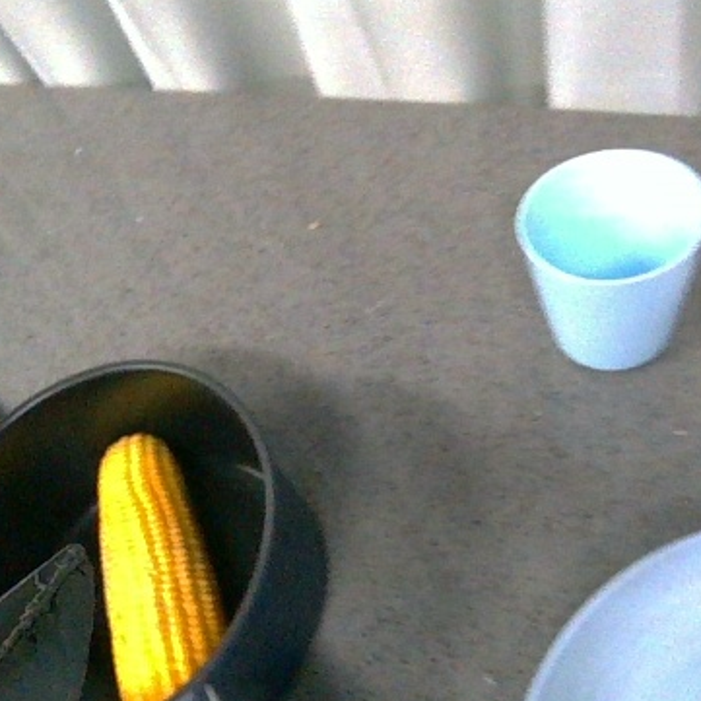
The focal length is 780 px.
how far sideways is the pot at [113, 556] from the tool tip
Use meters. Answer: left 0.113 meters
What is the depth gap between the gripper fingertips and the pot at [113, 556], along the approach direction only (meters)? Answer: 0.188 meters
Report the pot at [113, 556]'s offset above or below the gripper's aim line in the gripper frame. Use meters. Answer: down 0.169 meters
